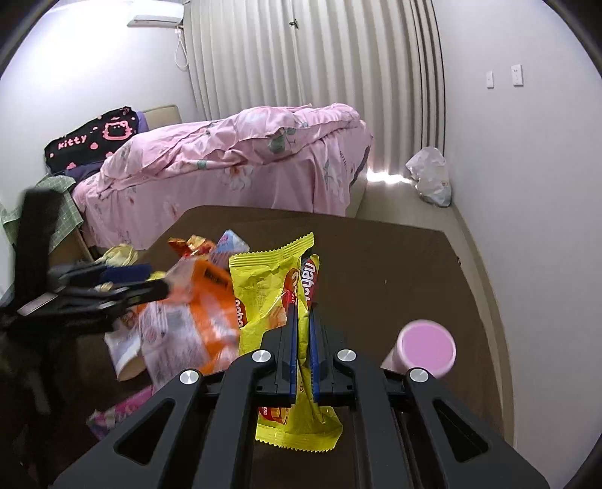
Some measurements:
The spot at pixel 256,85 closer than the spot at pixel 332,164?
No
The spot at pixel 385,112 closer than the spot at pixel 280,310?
No
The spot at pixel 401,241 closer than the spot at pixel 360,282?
No
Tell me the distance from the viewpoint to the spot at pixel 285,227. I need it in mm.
411
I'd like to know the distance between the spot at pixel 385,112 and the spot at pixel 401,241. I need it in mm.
1938
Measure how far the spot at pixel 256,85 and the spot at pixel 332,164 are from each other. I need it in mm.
2086
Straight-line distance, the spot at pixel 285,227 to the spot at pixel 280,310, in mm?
299
